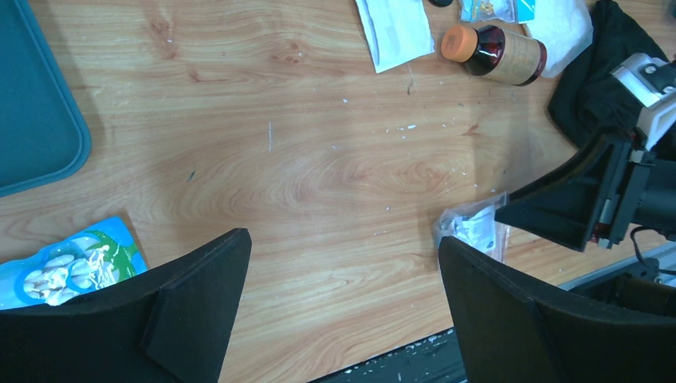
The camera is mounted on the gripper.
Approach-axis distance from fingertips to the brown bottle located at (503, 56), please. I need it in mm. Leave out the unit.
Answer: 209
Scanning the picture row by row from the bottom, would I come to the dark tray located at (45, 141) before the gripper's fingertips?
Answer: no
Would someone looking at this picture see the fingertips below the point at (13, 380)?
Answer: no
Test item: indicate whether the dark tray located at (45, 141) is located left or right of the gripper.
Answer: left
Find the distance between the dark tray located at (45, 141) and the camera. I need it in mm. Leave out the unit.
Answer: 206
